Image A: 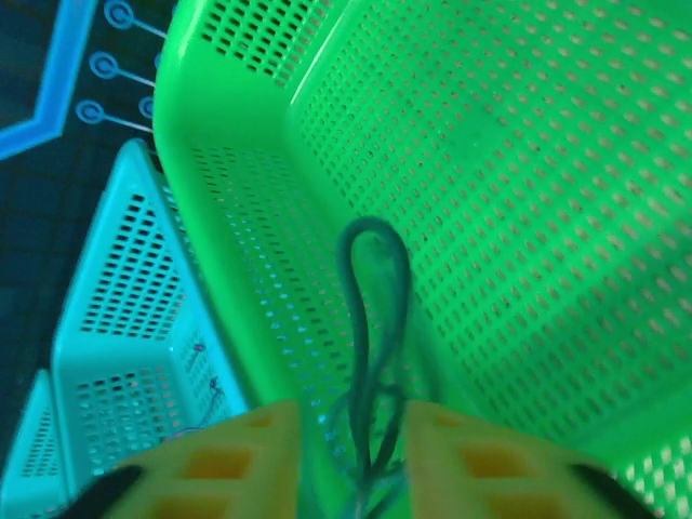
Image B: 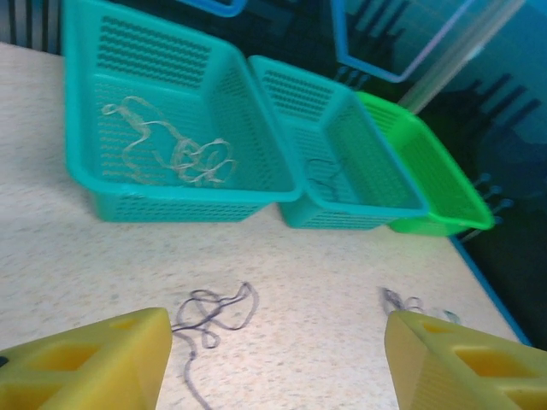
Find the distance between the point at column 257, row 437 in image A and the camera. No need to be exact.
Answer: 7 centimetres
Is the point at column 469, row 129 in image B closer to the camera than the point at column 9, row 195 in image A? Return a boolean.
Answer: false
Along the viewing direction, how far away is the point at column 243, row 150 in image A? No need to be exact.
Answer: 31 centimetres
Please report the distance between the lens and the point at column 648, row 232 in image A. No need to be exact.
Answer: 17 centimetres
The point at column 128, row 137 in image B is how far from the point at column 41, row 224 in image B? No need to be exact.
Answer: 18 centimetres
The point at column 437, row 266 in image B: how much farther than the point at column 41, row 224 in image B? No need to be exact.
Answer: 32 centimetres
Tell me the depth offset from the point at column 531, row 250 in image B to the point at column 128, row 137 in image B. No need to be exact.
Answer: -20 centimetres
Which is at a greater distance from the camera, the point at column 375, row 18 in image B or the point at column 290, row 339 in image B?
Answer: the point at column 375, row 18 in image B
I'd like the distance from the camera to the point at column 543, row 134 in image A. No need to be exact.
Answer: 21 centimetres
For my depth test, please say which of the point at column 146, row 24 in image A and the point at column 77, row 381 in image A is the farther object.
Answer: the point at column 77, row 381 in image A
